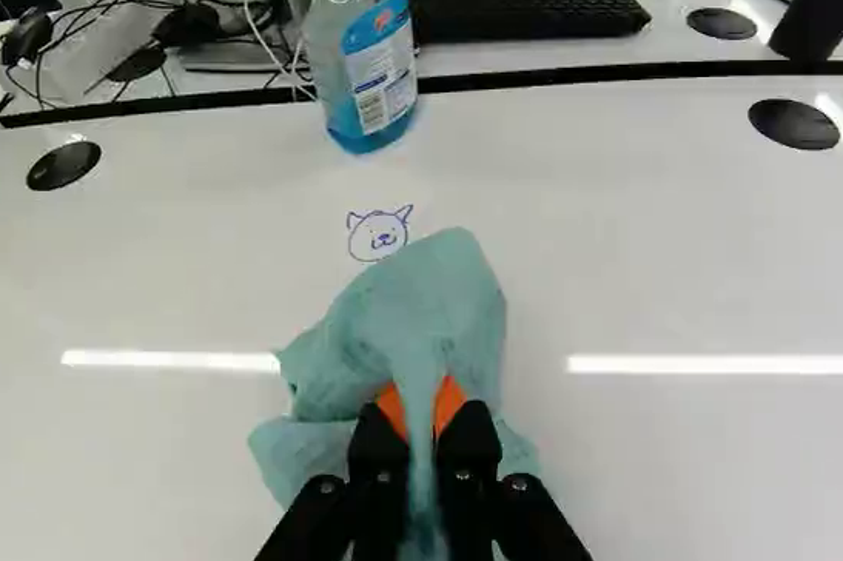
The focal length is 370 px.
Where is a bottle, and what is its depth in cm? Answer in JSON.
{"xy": [359, 22], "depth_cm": 31.0}
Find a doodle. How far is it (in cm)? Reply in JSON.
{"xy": [379, 233], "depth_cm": 34.2}
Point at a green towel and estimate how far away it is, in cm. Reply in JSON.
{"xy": [421, 318], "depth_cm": 15.1}
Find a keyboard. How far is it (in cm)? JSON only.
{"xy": [530, 13], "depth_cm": 46.6}
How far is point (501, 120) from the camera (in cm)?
41.3
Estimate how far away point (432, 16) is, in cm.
47.7
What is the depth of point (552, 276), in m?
0.305
